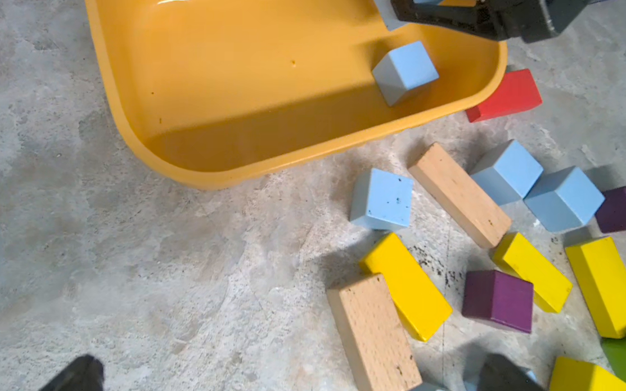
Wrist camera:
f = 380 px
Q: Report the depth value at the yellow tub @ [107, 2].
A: 8.0 in.
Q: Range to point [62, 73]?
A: 9.3 in.
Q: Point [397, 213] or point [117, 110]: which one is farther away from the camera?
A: Point [397, 213].
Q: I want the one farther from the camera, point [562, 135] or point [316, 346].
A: Point [562, 135].
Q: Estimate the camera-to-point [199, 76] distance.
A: 10.0 in.
